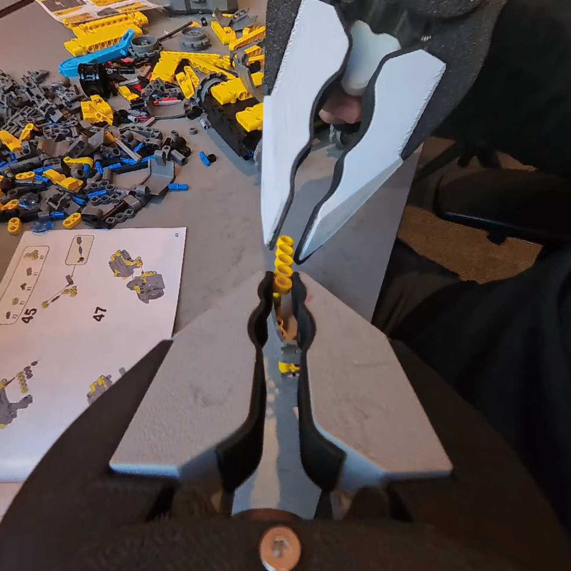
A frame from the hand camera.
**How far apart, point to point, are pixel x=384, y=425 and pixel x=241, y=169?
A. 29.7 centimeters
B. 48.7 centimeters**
A

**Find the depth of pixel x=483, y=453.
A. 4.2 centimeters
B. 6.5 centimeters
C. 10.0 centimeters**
B

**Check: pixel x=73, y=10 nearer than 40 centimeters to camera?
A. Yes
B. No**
B

